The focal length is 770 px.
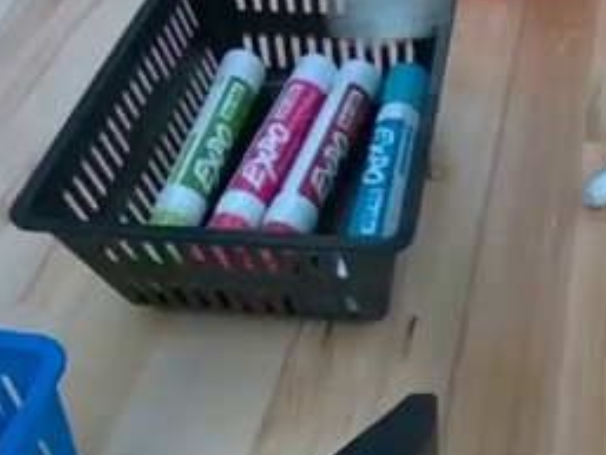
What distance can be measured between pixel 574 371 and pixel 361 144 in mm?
127

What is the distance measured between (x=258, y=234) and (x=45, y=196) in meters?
0.06

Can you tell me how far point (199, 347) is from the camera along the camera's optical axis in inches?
10.13

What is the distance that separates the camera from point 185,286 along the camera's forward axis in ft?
0.82

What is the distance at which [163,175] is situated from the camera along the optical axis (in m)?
0.30

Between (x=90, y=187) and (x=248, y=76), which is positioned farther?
(x=248, y=76)

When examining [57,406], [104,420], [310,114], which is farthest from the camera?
[310,114]

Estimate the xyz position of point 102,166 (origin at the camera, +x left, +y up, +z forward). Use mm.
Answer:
(61, 19, 265)

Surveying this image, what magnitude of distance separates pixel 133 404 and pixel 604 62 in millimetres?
241

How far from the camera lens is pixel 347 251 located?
21.5 centimetres

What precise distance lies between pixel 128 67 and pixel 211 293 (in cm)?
8.7

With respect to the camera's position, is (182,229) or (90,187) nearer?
(182,229)

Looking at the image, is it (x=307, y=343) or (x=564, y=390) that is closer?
(x=564, y=390)

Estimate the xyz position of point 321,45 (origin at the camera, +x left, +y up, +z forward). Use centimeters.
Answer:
(-0.9, 7.5, 33.1)

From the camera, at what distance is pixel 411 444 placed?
0.08 m

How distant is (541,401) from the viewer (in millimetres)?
219

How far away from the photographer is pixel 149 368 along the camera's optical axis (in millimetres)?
255

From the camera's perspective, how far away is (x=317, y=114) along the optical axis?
0.997ft

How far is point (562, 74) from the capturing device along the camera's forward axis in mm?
329

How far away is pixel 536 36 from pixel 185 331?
0.691 ft

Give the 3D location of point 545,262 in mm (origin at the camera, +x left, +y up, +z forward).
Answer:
(-84, -12, 257)

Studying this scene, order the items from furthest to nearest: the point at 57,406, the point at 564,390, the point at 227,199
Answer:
the point at 227,199, the point at 564,390, the point at 57,406

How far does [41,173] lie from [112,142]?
3.5 cm
